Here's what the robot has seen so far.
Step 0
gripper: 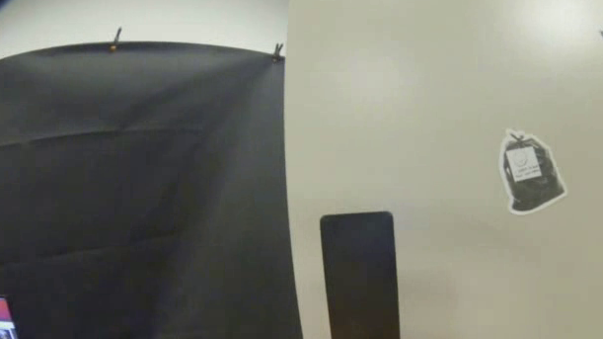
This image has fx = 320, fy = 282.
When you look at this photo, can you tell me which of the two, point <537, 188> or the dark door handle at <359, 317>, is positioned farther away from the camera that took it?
point <537, 188>
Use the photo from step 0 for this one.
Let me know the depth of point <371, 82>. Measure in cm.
16.8cm
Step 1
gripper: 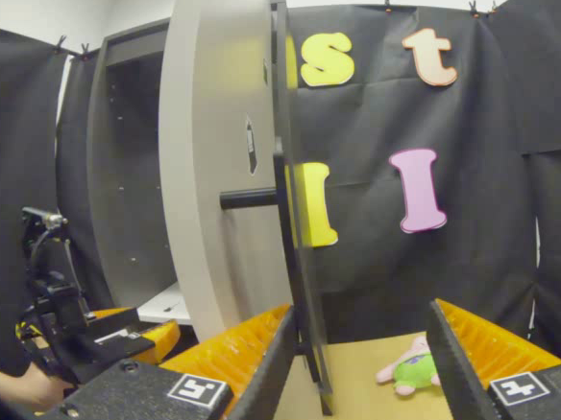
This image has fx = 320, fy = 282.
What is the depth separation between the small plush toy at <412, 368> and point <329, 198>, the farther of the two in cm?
35.2cm
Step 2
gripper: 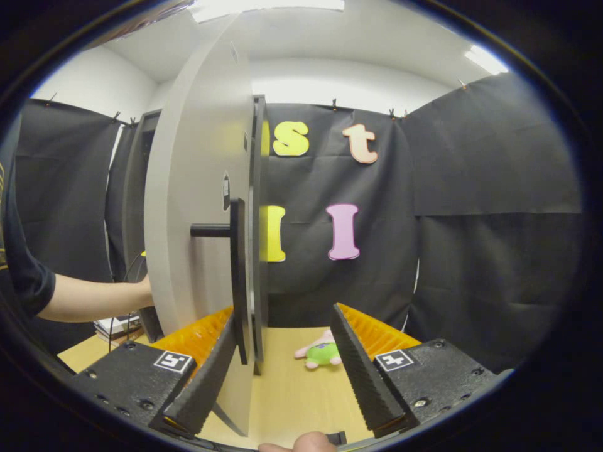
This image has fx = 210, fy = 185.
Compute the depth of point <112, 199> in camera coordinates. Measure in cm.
62.2cm
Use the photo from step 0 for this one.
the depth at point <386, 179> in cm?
15.4cm
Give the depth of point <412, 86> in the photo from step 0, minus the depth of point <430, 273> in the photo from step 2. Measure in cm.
-51.6cm
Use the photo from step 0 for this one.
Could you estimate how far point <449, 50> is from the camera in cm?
16.6cm
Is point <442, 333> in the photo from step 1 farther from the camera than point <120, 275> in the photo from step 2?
no
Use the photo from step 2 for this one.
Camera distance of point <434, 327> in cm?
58.1cm
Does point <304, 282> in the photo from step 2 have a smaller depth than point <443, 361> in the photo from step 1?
no
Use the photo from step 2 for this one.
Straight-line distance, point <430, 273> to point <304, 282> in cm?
52.5cm
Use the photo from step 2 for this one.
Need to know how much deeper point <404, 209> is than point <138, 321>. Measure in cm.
33.8cm
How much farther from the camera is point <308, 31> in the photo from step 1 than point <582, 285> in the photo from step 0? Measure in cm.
68.1cm
